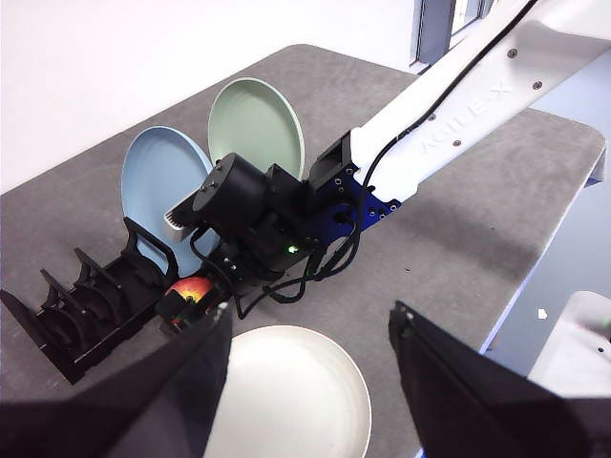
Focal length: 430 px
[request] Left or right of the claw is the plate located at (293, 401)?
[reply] Left!
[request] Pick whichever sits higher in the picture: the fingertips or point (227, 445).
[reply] The fingertips are higher in the picture.
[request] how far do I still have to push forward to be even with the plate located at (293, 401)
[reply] Roughly 261 mm ahead of the tips.
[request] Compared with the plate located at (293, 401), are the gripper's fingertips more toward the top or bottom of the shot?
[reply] The gripper's fingertips are nearer the top of the shot than the plate located at (293, 401).
